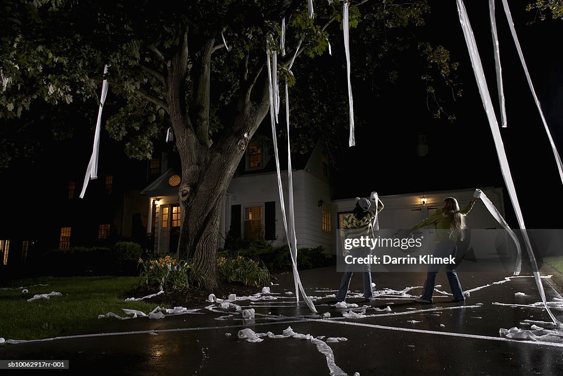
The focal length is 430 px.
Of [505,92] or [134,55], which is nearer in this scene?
[134,55]

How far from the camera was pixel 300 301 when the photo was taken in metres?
7.62

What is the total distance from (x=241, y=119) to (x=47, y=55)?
371cm

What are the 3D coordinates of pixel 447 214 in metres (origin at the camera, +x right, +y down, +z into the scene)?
(2.66, 0.43, 6.94)

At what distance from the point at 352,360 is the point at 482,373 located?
95cm

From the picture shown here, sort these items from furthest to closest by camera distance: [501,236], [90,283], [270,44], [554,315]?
[501,236]
[90,283]
[270,44]
[554,315]

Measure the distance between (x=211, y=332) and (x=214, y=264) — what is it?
13.8 ft

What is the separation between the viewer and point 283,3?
7.77m

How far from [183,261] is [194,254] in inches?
10.4

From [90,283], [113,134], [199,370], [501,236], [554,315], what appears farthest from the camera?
[501,236]

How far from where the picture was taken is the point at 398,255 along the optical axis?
17312mm

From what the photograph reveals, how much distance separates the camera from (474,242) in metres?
17.7

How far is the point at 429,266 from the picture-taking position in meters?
6.69

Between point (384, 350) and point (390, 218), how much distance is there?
54.7 ft

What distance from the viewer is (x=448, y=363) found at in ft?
10.9

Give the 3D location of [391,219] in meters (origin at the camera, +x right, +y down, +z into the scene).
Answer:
(5.05, 1.44, 19.91)

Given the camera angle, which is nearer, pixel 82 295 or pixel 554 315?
pixel 554 315

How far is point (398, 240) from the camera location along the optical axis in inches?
706

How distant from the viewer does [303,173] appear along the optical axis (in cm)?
1866

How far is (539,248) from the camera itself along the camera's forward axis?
1695 cm

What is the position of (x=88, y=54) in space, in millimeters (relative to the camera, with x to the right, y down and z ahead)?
(-3621, -2503, 8094)

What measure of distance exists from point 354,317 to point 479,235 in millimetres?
14152

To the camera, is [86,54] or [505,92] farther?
[505,92]
